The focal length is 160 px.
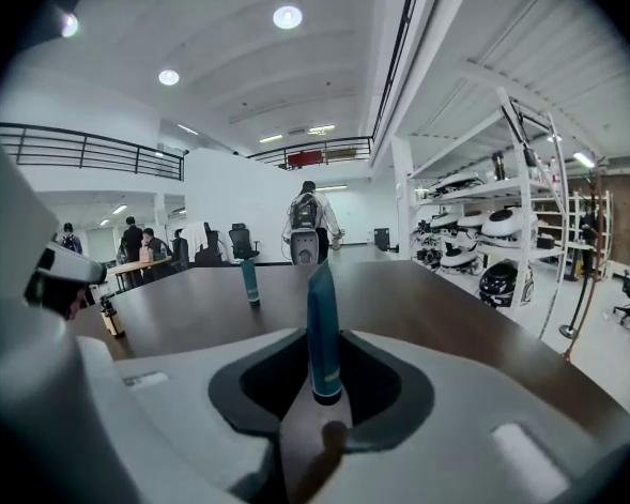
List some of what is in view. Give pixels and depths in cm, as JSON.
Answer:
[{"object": "bottle", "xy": [324, 344], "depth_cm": 9.3}]

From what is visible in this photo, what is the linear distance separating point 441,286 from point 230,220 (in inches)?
172.32

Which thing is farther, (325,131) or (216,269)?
(325,131)

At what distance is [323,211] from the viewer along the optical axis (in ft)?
5.896

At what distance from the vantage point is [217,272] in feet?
2.356

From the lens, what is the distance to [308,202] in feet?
5.514

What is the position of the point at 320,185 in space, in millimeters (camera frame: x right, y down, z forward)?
(177, -2408, 5607)

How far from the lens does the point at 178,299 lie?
41.7 centimetres

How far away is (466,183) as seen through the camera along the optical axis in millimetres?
1123

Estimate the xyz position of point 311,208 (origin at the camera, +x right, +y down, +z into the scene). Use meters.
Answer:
(-0.037, -0.468, 1.692)

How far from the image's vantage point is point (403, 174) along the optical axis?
2198 millimetres

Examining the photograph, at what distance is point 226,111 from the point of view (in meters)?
4.798

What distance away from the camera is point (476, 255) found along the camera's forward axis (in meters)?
1.194

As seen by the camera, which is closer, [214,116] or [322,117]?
[214,116]

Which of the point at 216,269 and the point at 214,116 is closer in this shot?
the point at 216,269

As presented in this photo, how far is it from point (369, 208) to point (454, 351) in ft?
19.553

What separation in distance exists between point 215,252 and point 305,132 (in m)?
7.386

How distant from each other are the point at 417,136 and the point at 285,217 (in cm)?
332.2
